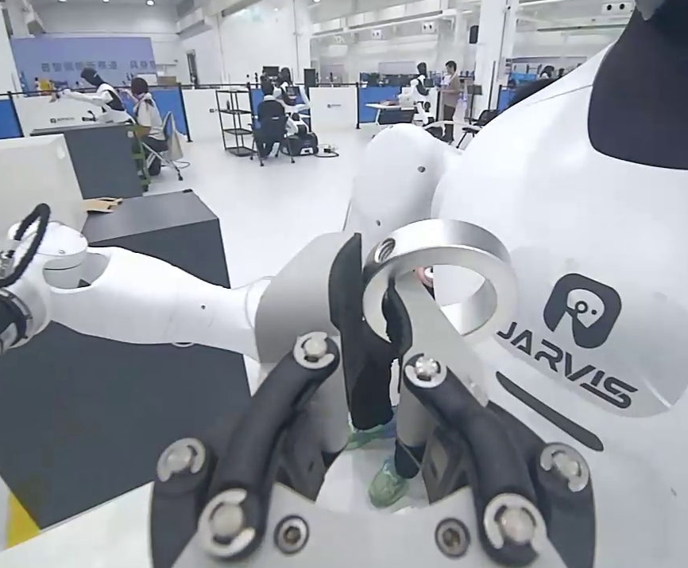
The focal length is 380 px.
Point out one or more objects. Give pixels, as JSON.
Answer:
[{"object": "metal ring", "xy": [452, 237]}]

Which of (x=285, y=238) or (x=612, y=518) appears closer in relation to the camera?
(x=612, y=518)

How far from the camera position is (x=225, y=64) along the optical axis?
6.313m

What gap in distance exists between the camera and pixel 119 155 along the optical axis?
9.587 ft

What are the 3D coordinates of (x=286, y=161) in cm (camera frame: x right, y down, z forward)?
(-82.7, -176.7, 546.4)

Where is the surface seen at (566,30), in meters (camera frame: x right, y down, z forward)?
(3.127, -3.579, 4.882)

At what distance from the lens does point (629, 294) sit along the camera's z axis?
0.158 meters

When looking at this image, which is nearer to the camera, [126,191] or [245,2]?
[126,191]

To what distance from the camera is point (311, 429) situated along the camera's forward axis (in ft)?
0.289

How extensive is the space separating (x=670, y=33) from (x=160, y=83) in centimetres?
751.6

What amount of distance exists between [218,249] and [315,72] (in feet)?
20.574

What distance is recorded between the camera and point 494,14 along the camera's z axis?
15.049 feet

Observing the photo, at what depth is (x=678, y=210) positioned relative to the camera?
15.4 cm

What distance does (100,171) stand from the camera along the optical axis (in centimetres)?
287.3

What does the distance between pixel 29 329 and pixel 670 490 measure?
509mm

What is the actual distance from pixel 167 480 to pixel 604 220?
0.201 meters

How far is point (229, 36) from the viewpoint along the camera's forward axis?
6169 mm

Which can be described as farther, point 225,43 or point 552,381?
point 225,43
